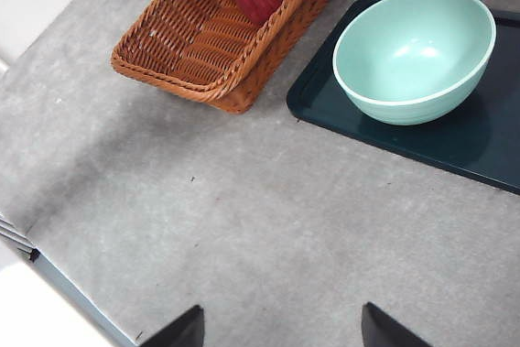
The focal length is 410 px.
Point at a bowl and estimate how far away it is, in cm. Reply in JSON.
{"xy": [415, 59], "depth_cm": 37.1}
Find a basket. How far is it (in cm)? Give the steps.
Pixel: (211, 46)
Edges: (111, 56), (284, 56)
Apparent span = 284 - 111 = 173 px
Actual span ~ 19.3 cm
Depth = focal length * actual span / apparent span = 410 * 19.3 / 173 = 45.7 cm
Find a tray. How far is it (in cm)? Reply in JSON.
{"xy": [503, 137], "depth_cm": 31.7}
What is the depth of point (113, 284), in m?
0.40
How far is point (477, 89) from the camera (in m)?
0.35
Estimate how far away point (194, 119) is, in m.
0.46
